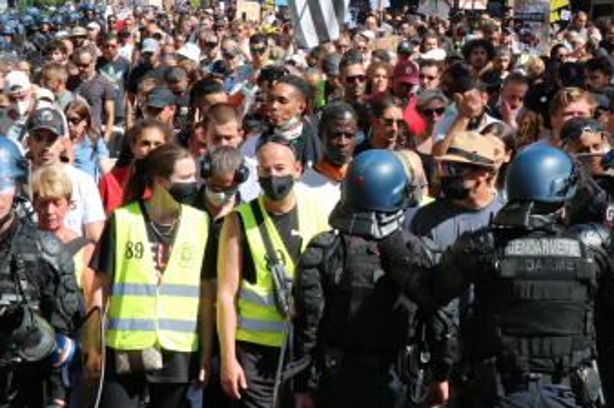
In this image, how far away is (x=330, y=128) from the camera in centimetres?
650

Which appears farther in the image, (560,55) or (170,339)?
(560,55)

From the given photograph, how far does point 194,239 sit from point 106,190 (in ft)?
5.81

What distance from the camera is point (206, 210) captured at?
20.7ft

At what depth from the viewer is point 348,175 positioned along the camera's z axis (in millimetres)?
5053

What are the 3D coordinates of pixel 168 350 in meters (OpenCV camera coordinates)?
(-0.59, 0.62, 5.73)

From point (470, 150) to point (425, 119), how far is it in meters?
3.63

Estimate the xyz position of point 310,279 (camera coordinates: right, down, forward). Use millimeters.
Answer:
(14, 280, 4955)

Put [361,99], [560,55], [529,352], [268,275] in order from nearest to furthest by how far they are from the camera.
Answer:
[529,352], [268,275], [361,99], [560,55]

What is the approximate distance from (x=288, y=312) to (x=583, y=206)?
1228 mm

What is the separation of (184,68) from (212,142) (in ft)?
16.5

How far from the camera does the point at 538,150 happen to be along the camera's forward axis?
4844 millimetres

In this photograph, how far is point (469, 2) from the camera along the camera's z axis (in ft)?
76.2

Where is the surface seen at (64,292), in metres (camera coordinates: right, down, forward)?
(-0.90, 0.33, 5.07)

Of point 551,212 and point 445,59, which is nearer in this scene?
point 551,212

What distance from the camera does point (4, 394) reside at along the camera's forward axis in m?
4.96

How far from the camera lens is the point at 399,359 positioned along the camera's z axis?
504 centimetres

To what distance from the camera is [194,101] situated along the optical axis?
917 cm

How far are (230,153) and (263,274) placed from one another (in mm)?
838

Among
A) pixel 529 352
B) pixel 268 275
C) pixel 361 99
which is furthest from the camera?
pixel 361 99

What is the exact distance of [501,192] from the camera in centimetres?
700

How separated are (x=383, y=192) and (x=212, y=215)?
5.22 feet
